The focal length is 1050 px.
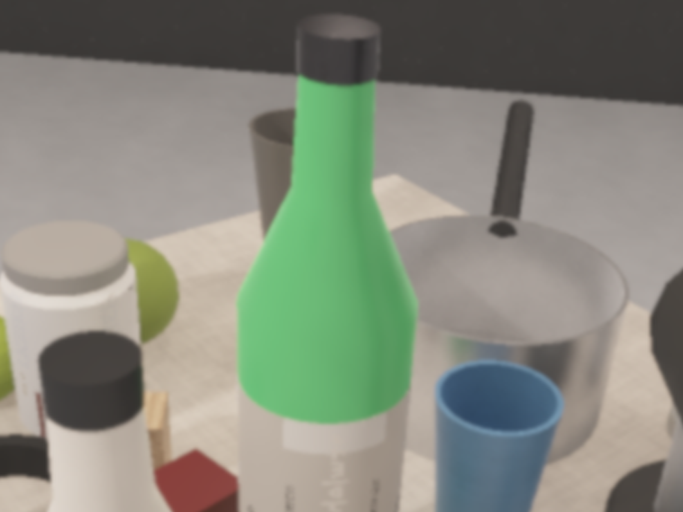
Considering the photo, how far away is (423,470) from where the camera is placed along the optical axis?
63.8 centimetres

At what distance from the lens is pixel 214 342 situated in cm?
75.7

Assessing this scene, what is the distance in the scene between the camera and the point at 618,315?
2.059 feet

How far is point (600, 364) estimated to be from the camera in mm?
633

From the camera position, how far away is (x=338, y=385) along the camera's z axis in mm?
420

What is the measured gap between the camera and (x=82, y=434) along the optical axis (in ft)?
1.038

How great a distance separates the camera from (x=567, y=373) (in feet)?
2.012
